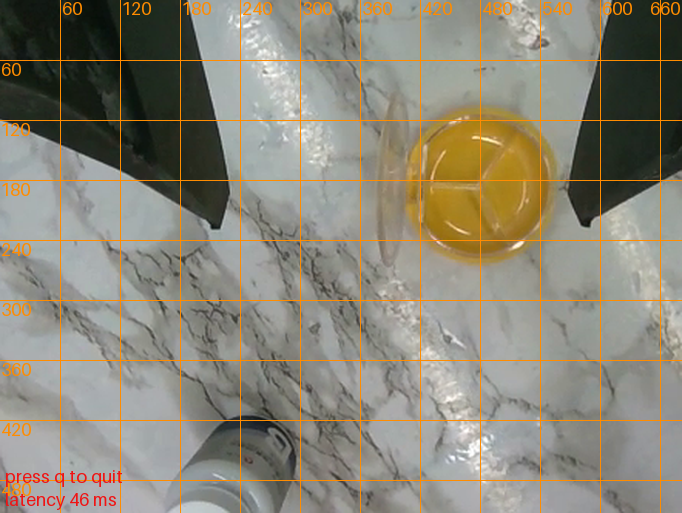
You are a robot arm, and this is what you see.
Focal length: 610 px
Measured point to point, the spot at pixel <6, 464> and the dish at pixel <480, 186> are 0.31 metres apart.
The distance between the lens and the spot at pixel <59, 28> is 0.08 metres.
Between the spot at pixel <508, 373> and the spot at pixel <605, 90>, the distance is 0.21 metres.
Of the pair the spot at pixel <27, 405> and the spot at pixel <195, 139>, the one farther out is the spot at pixel <27, 405>.
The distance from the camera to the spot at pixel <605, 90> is 0.13 metres.
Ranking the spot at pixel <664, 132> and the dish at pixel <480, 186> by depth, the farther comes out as the dish at pixel <480, 186>.
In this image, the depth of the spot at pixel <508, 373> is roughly 0.31 metres.
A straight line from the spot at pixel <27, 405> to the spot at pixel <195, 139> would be 0.28 metres long.
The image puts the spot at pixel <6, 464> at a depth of 0.35 metres.
